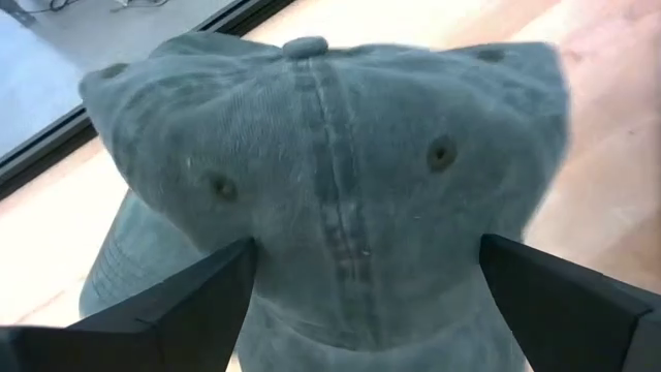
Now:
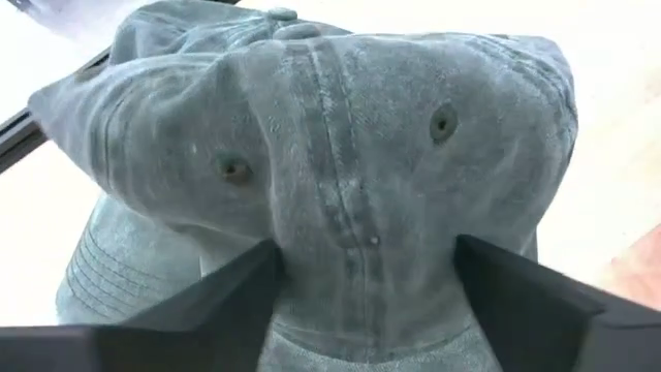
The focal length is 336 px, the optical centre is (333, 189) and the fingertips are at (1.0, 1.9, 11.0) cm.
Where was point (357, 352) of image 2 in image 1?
[359, 339]
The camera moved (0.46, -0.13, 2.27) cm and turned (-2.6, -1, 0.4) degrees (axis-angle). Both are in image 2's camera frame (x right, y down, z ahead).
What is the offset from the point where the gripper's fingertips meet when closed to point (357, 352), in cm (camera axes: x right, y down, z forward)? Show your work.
Match in image 1: (359, 339)
Lens distortion: small
Corrected for the turn = (359, 339) rotated by (2.6, 1, -0.4) degrees = (365, 321)
Shift in y = 321 - 352 = -31 px
Pixels from centre = 321 - 189 = 132 px
Depth = (focal length * move down - pixels from centre * move ahead) / shift = (336 * (-0.13) - 132 * 2.27) / (-31) = (-43.68 - 299.64) / (-31) = -343.32 / (-31) = 11.1 cm
Right of the camera = (x - centre x) * depth / focal length = (357 - 333) * 11.1 / 336 = 0.8 cm
Down from the camera = (y - centre y) * depth / focal length = (352 - 189) * 11.1 / 336 = 5.4 cm
Offset = (right, down, depth) - fingertips = (0.8, 5.4, 11.1) - (1.0, 1.9, 11.0) = (-0.2, 3.5, 0.1) cm
Between the fingers? no
